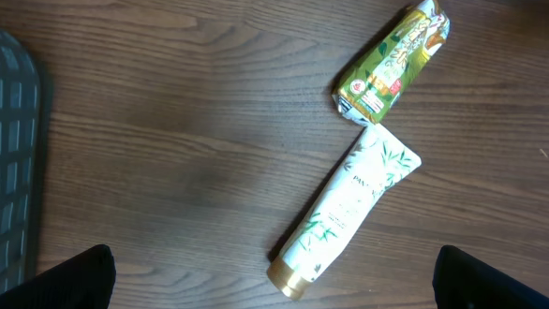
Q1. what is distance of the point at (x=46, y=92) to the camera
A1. Roughly 12.4 in.

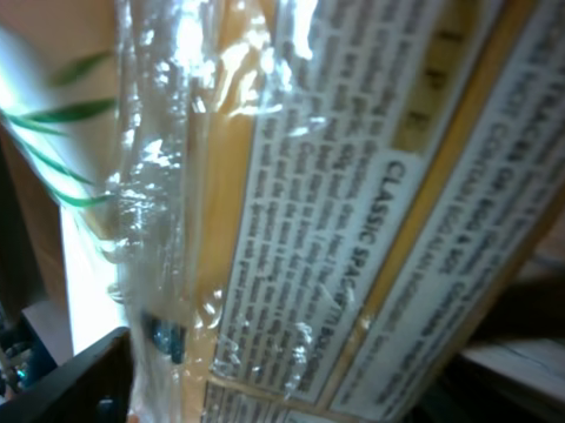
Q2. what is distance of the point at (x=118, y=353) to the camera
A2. Roughly 3.3 in.

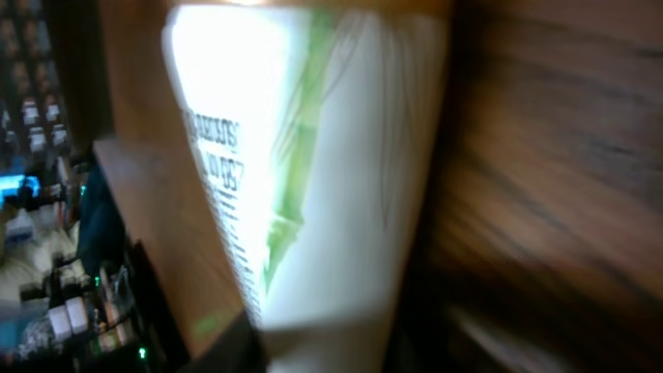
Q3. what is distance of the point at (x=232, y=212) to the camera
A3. Roughly 2.8 in.

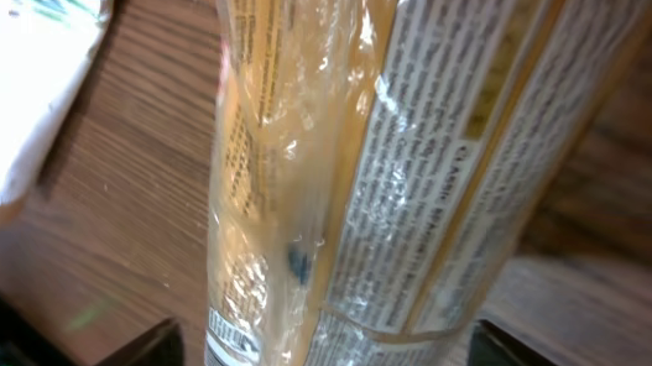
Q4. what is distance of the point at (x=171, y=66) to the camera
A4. Roughly 5.6 in.

